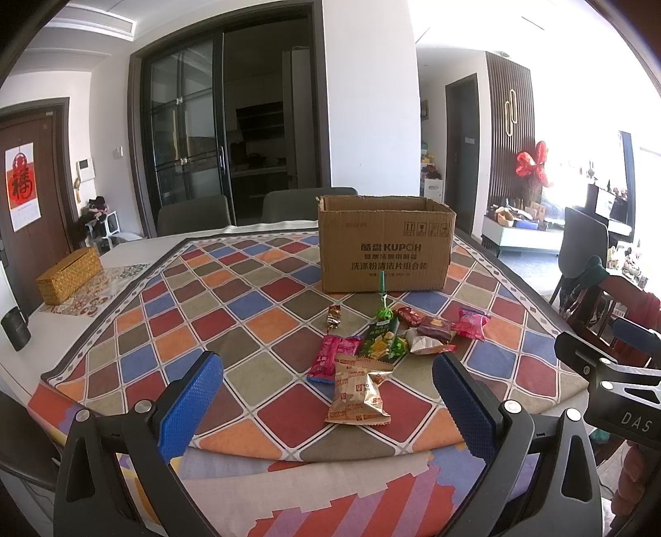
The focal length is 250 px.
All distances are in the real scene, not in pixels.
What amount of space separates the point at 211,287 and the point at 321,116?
132.4cm

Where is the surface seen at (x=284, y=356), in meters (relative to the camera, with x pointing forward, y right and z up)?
(0.326, -0.057, -0.101)

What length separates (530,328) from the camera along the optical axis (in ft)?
1.06

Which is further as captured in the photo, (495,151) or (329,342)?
(495,151)

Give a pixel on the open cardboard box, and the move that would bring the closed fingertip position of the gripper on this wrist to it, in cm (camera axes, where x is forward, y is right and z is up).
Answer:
(384, 244), offset (27.0, 9.3, 9.4)

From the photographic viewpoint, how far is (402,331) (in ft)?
1.09

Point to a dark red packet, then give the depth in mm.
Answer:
[434,329], 296 mm

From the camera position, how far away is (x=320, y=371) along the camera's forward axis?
0.29 m

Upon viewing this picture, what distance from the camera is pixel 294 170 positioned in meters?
1.73

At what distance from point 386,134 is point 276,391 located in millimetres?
1578

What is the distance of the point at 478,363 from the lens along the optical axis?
283 mm

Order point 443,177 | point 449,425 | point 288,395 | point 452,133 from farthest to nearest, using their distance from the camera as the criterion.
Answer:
point 443,177, point 452,133, point 288,395, point 449,425

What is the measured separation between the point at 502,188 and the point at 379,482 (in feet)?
9.68

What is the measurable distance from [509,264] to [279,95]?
361.1 centimetres

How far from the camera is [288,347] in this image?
1.119 feet

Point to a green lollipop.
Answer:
(383,308)

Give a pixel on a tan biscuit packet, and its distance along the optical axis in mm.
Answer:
(358, 393), 231 mm

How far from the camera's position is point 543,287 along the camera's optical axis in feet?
5.54

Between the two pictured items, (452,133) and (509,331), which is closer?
(509,331)

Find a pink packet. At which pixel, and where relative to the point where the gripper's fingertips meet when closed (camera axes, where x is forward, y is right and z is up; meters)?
(331,357), offset (0.169, 0.005, -0.059)

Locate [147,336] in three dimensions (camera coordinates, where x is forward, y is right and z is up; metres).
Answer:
(0.356, -0.314, -0.097)

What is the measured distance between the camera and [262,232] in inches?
31.65

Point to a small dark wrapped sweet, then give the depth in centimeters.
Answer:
(334,317), 36.8 centimeters
